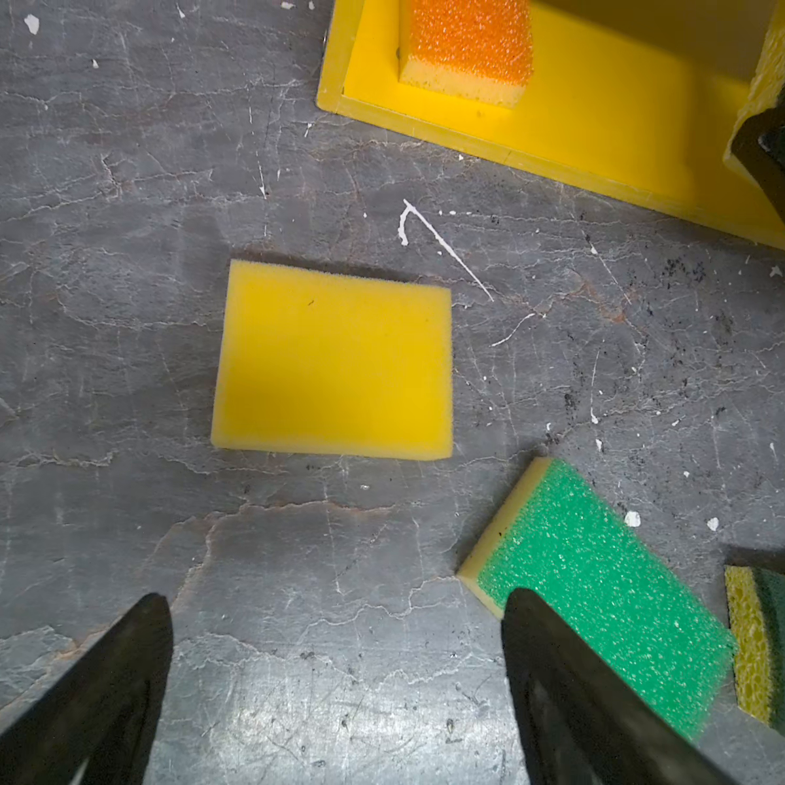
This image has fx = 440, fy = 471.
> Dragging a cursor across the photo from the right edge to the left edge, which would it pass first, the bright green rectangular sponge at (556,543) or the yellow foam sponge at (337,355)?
the bright green rectangular sponge
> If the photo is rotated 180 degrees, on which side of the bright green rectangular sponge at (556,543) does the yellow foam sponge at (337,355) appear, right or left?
right
